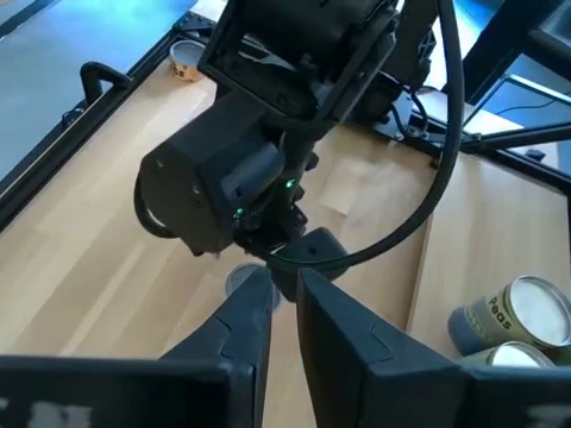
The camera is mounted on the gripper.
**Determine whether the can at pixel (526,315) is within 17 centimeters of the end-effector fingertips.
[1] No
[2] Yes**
[1] No

